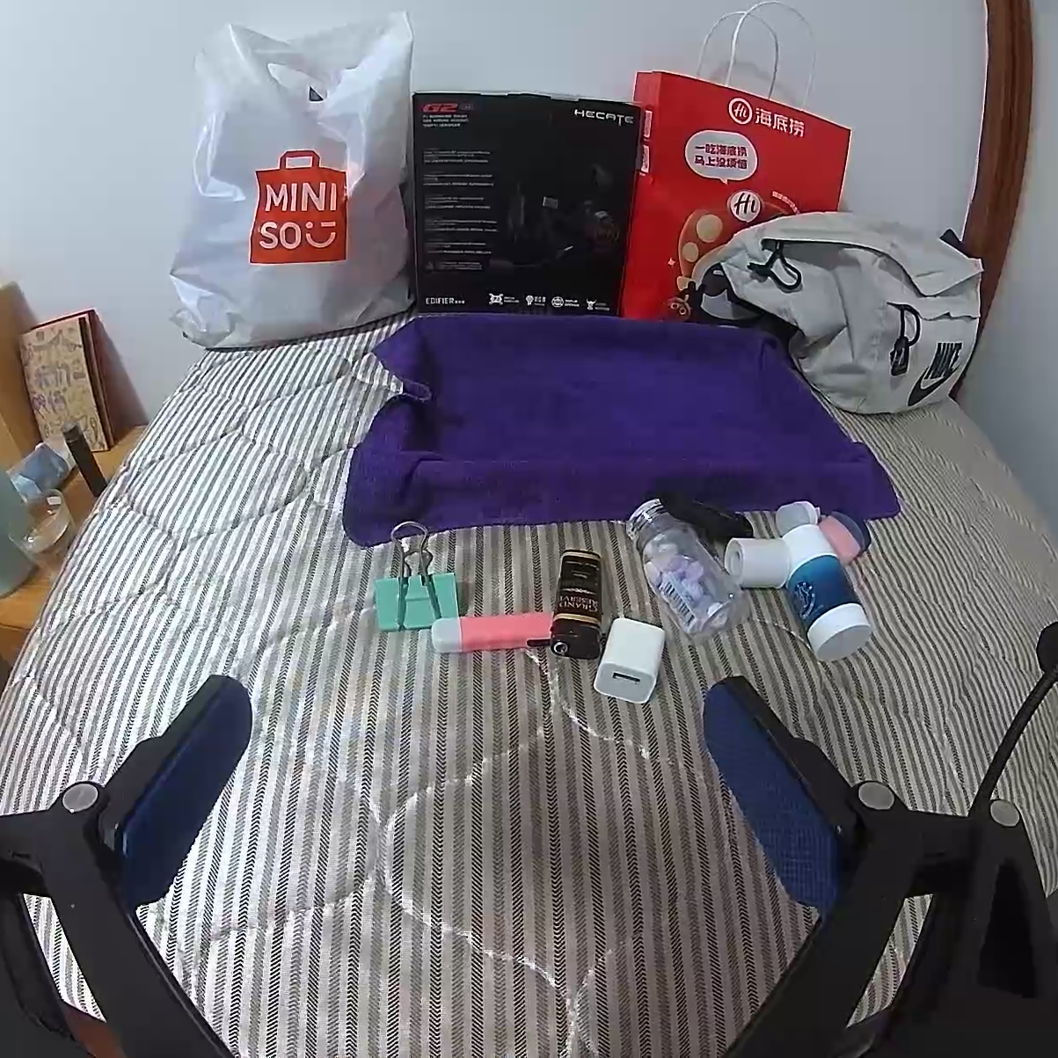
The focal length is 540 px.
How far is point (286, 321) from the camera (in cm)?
46.3
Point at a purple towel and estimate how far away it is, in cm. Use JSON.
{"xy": [523, 420], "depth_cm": 38.9}
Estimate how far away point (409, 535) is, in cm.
31.5
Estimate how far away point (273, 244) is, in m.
0.401
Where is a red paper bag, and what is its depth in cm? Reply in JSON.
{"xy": [729, 158], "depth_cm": 37.8}
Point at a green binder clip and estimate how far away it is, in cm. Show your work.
Pixel: (411, 599)
Endpoints: (378, 579), (450, 572)
Span in the image = √((450 − 378)² + (579 − 572)²) = 72 px
Physical span ≈ 3.7 cm
Depth = focal length × physical span / span in the image = 540 × 3.7 / 72 = 27.8 cm
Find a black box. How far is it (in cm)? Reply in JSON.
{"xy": [523, 182], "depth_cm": 43.0}
